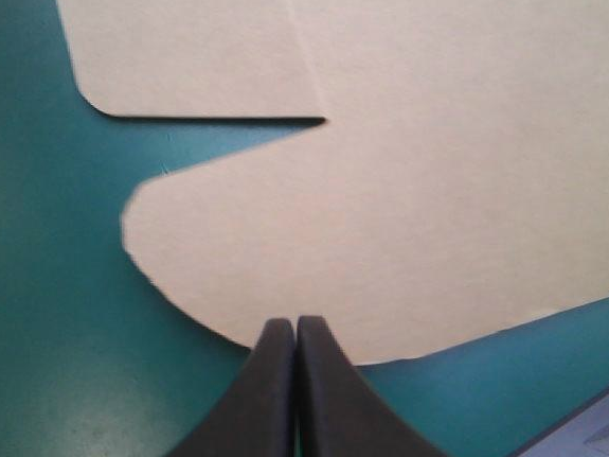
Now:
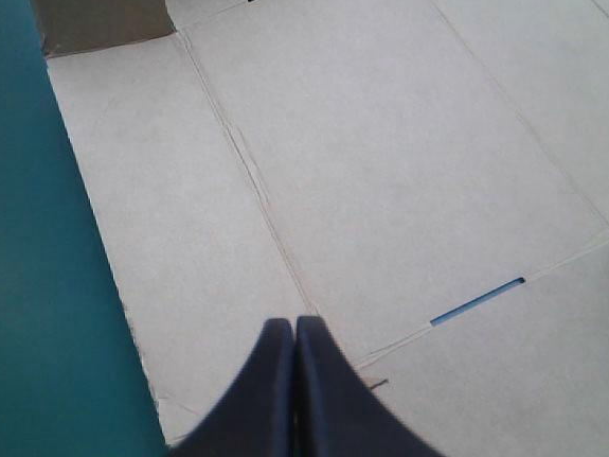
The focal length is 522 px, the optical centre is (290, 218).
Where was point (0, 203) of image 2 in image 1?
out of view
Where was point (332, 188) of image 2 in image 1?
out of view
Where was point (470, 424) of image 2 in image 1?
[443, 276]
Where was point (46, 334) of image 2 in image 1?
out of view
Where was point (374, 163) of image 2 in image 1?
out of view
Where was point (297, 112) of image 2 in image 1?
out of view
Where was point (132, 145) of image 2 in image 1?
out of view
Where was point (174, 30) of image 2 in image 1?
out of view
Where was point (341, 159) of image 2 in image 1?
out of view
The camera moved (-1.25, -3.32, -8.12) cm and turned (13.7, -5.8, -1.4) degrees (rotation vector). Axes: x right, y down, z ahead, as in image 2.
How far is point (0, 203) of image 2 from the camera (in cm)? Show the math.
In image 1: out of view, so can't triangulate
Depth by eye ≈ 36.0 cm
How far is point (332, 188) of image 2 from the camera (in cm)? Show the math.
In image 1: out of view, so can't triangulate
Depth by eye ≈ 33.8 cm
